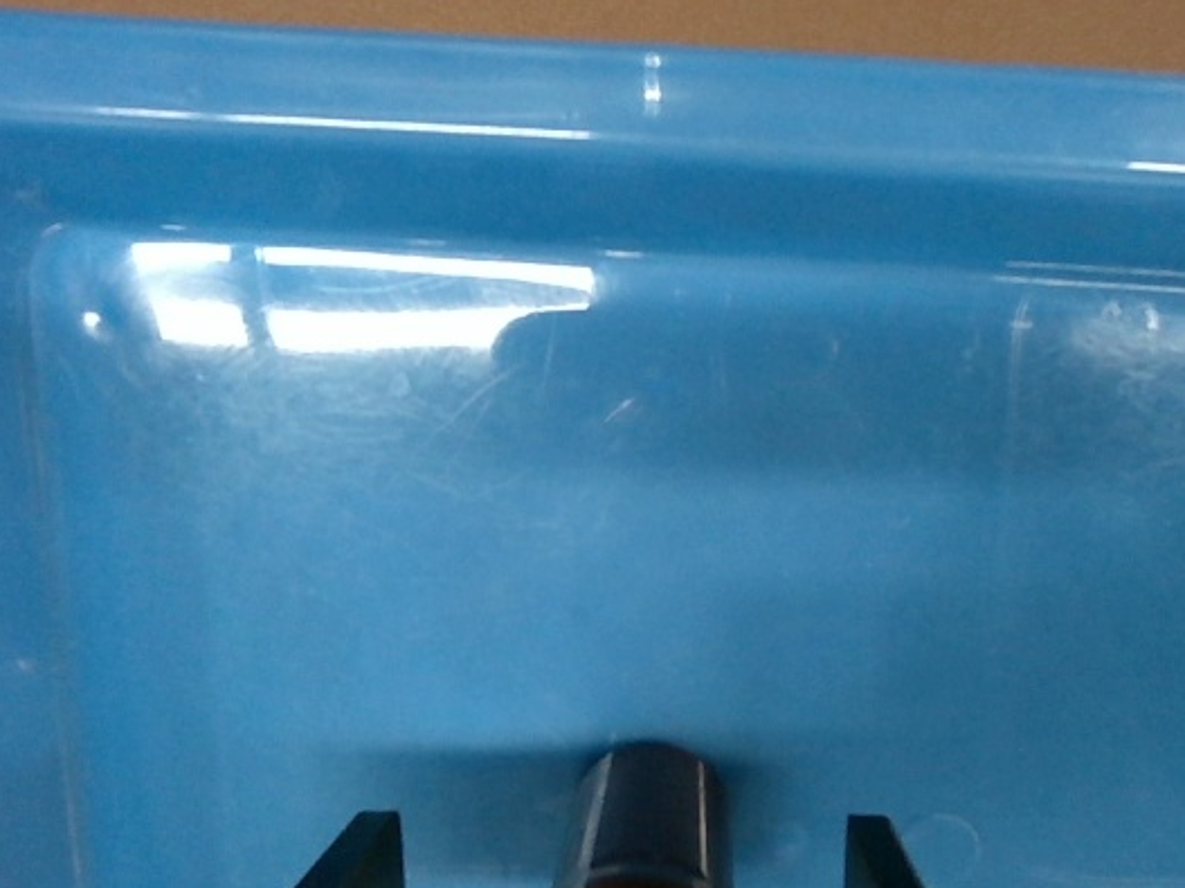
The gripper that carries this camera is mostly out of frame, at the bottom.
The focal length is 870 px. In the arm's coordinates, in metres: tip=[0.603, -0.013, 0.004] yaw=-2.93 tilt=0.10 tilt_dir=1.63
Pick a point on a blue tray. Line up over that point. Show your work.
Blue tray: pixel (628, 333)
Where the gripper would land: (622, 874)
Gap right in the picture ≈ 0.005 m
Gap up in the picture ≈ 0.099 m
Picture right, in the arm's axes = (cos(yaw), sin(yaw)) = (cos(-2.93), sin(-2.93)) = (-0.978, -0.210)
Picture up, in the arm's axes = (-sin(yaw), cos(yaw)) = (0.210, -0.978)
Move = gap right · picture right + gap up · picture up = 0.005 · (-0.978, -0.210) + 0.099 · (0.210, -0.978) = (0.016, -0.098) m
Target = tip + move = (0.603, -0.013) + (0.016, -0.098) = (0.619, -0.111) m
Length of the move = √(0.016² + (-0.098)²) = 0.099 m
Lined up to begin with (within 0.02 m)? 0.099 ≥ 0.02, so no
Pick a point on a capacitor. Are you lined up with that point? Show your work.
Capacitor: pixel (644, 884)
Where the gripper would land: (622, 874)
Gap right in the picture ≈ 0.007 m
Gap up in the picture ≈ 0.023 m
Picture right, in the arm's axes = (cos(yaw), sin(yaw)) = (cos(-2.93), sin(-2.93)) = (-0.978, -0.210)
Picture up, in the arm's axes = (-sin(yaw), cos(yaw)) = (0.210, -0.978)
Move = gap right · picture right + gap up · picture up = 0.007 · (-0.978, -0.210) + 0.023 · (0.210, -0.978) = (-0.002, -0.024) m
Target = tip + move = (0.603, -0.013) + (-0.002, -0.024) = (0.601, -0.037) m
Length of the move = √((-0.002)² + (-0.024)²) = 0.024 m
Lined up (within 0.02 m)? 0.024 ≥ 0.02, so no
